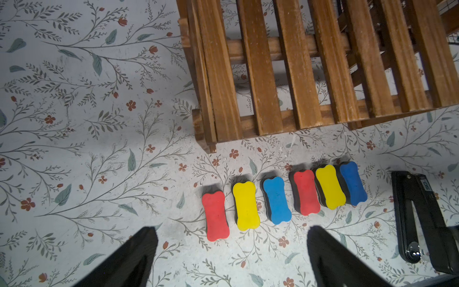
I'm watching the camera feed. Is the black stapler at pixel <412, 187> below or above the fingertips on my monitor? above
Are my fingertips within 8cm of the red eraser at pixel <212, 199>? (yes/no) no
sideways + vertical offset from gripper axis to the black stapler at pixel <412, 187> right by 32.7cm and down by 10.8cm
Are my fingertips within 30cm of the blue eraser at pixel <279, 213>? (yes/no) yes
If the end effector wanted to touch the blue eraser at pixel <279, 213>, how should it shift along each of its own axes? right by 8.4cm, down by 12.9cm and forward by 12.6cm
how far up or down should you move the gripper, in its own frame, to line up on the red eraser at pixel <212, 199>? down by 10.3cm
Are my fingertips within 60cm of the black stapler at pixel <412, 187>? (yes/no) yes
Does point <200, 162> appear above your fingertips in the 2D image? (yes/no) yes
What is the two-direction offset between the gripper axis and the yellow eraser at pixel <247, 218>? right by 3.0cm and down by 13.1cm
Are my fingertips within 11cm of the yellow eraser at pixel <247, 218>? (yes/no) no
